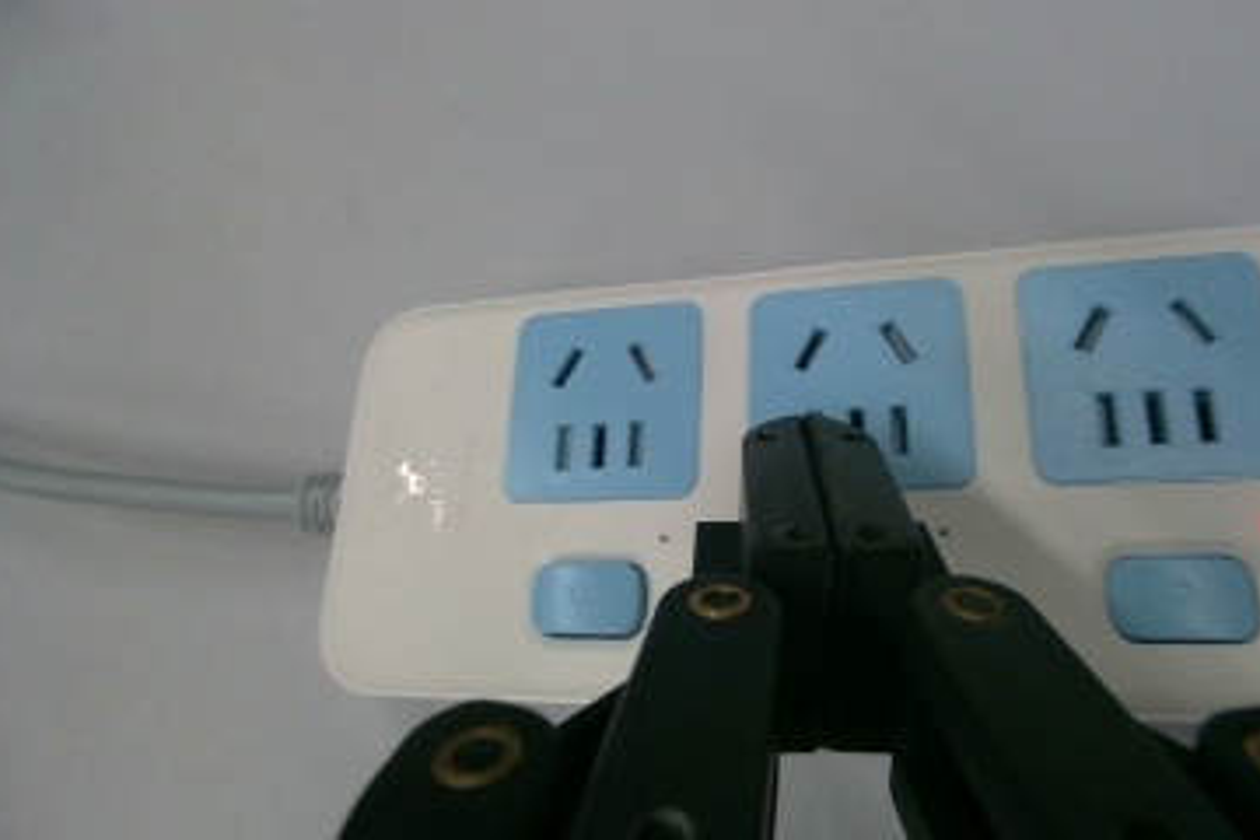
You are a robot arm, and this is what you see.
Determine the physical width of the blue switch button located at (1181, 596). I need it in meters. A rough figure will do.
0.01 meters wide.
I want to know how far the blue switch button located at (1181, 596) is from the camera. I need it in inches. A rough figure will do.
The blue switch button located at (1181, 596) sits about 4 inches away.
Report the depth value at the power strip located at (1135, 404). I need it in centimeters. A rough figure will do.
Close to 11 centimeters.
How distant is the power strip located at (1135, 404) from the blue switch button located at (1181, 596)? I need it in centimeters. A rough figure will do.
Around 3 centimeters.
